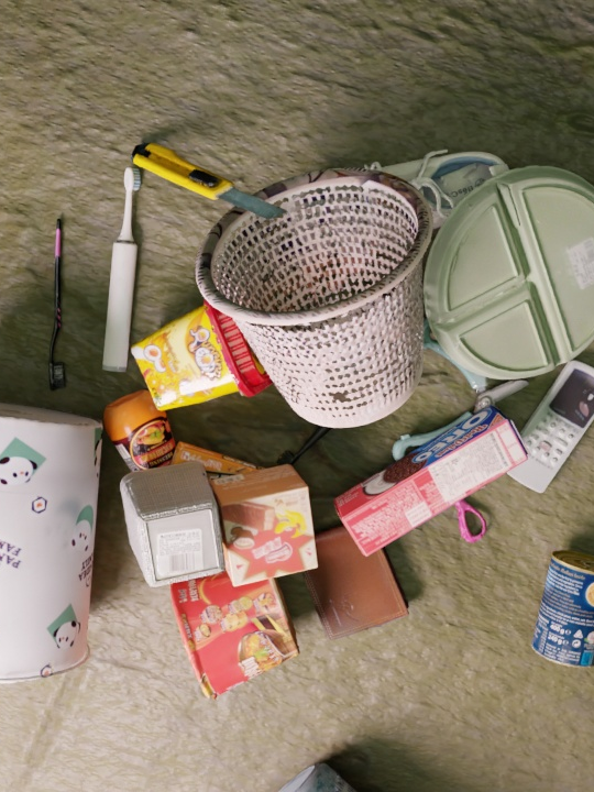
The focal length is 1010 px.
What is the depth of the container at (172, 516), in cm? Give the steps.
Edges: (163, 466), (185, 581)
True size across the view ≈ 11.8 cm
Apparent size = √((185 − 163)² + (581 − 466)²) = 117 px
Depth = focal length × true size ÷ apparent size = 1010 × 11.8 ÷ 117 = 101.9 cm
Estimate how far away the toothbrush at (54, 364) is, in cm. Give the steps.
Edges: (57, 219), (57, 389)
True size across the view ≈ 18.7 cm
Apparent size = 389 − 219 = 170 px
Depth = focal length × true size ÷ apparent size = 1010 × 18.7 ÷ 170 = 111.1 cm
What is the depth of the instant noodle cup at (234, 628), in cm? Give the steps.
Edges: (212, 575), (250, 679)
True size across the view ≈ 12.0 cm
Apparent size = √((250 − 212)² + (679 − 575)²) = 111 px
Depth = focal length × true size ÷ apparent size = 1010 × 12.0 ÷ 111 = 109.2 cm
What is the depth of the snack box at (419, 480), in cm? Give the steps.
Edges: (346, 530), (516, 428)
True size across the view ≈ 21.2 cm
Apparent size = √((516 − 346)² + (530 − 428)²) = 198 px
Depth = focal length × true size ÷ apparent size = 1010 × 21.2 ÷ 198 = 108.1 cm
